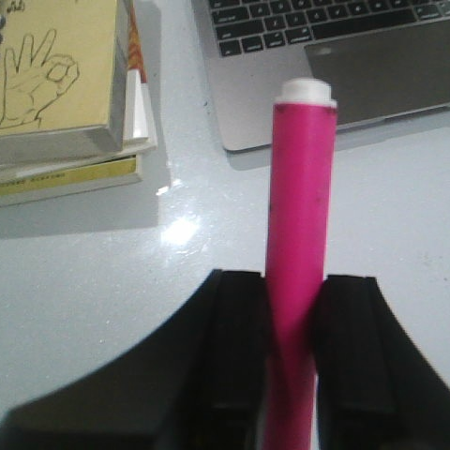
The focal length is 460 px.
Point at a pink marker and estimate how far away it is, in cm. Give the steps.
Pixel: (305, 114)
Edge pixels: (266, 263), (322, 266)
Size in the image = √((322 − 266)² + (266 − 263)²) = 56 px
Real size ≈ 1.3 cm
Depth = focal length × real size / size in the image = 460 × 1.3 / 56 = 10.7 cm
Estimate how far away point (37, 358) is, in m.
0.29
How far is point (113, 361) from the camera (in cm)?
7.5
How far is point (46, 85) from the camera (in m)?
0.29
